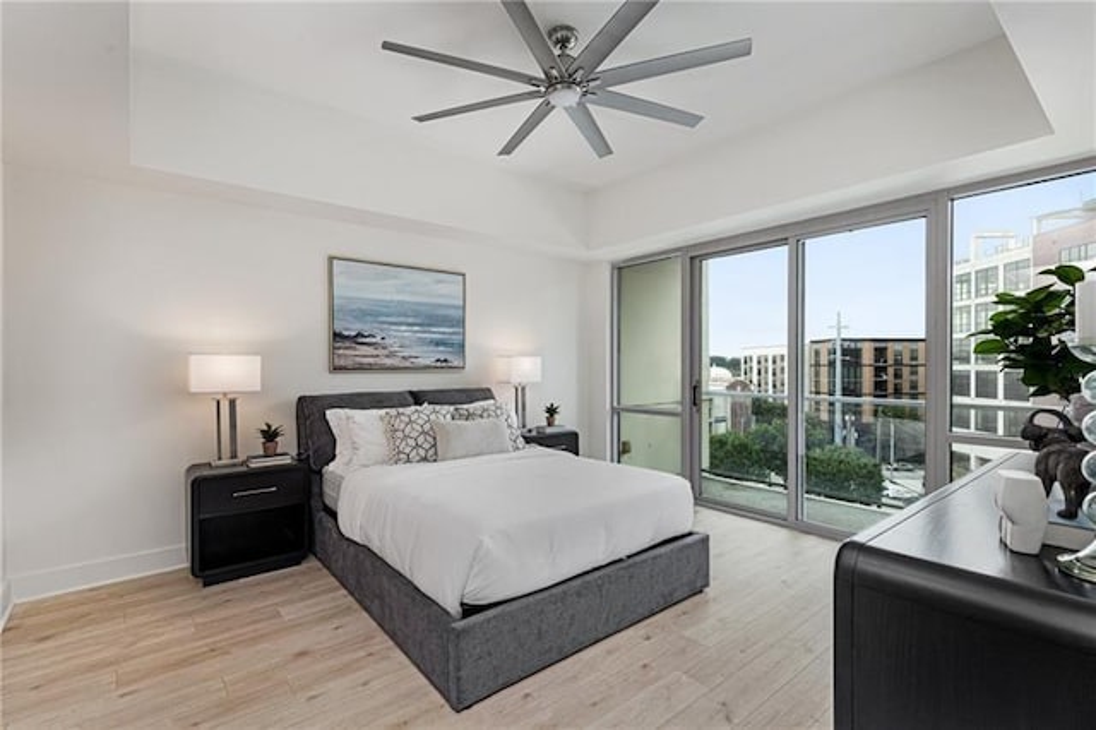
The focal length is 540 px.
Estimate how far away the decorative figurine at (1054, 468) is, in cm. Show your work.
Opposite edges: (1028, 416), (1078, 516)
Physical size ≈ 23.2 cm
Size in pixels = sqrt((1078 - 1028)^2 + (516 - 416)^2) = 112 px
Distance = focal length * physical size / size in pixels = 540 * 23.2 / 112 = 111.9 cm
